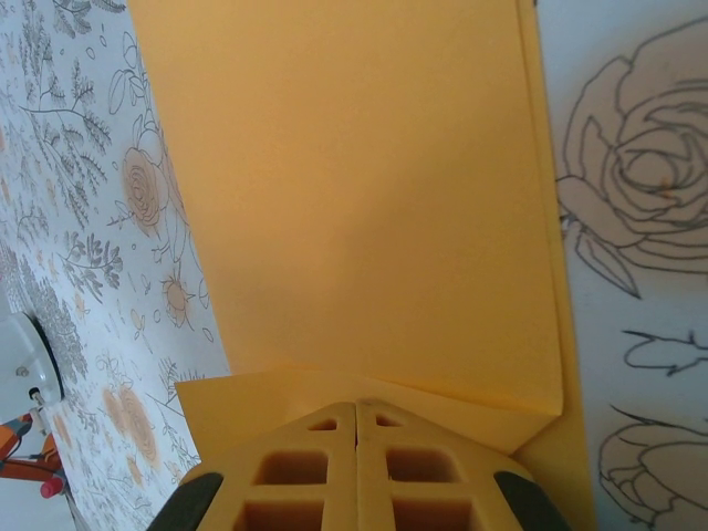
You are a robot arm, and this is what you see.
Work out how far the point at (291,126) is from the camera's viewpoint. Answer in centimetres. 8.5 centimetres.
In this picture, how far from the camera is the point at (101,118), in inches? 6.0 inches.
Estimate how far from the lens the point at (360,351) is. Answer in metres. 0.089 metres.
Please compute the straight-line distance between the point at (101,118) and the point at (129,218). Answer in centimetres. 3.6 centimetres.
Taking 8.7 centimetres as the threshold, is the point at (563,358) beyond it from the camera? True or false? False.
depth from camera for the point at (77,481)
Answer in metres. 0.457 metres.
